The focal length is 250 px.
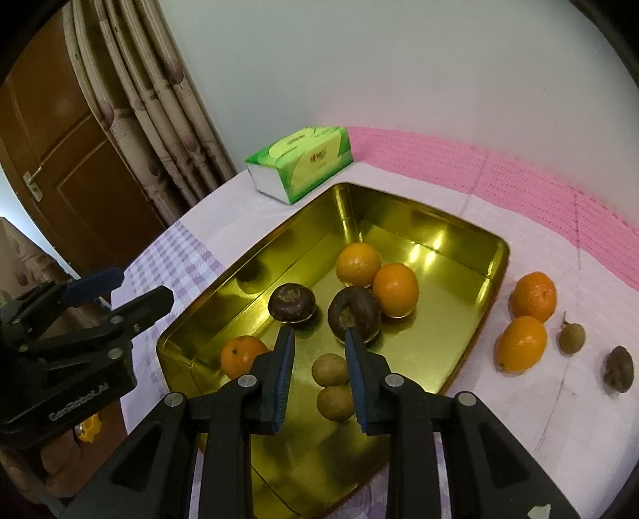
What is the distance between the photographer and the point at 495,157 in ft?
0.921

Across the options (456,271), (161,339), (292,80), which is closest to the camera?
(161,339)

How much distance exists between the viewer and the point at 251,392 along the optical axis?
78mm

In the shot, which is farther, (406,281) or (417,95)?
(417,95)

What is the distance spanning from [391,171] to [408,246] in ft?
0.505

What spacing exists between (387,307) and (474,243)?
0.087 meters

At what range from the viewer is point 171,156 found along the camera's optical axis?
837 millimetres

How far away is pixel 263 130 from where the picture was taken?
69.5 centimetres

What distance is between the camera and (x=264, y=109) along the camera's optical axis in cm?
60.8

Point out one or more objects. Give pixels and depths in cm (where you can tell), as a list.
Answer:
- brown fruit (618, 369)
- gold metal tray (451, 224): 17.0 cm
- green tissue pack (300, 162): 29.3 cm
- wooden door (68, 168)
- small tan fruit (571, 337)

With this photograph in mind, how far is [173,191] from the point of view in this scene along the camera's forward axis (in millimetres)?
933

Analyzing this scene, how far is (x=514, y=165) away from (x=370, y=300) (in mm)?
333

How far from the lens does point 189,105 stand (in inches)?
30.35

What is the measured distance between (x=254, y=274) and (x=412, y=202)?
149 mm

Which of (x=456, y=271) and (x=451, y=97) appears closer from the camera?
(x=456, y=271)

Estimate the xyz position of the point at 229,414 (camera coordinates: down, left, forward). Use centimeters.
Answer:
(4.5, 2.8, 6.4)

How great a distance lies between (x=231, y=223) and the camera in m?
0.312

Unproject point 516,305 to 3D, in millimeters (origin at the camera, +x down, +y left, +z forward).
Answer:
(26, -149, 141)
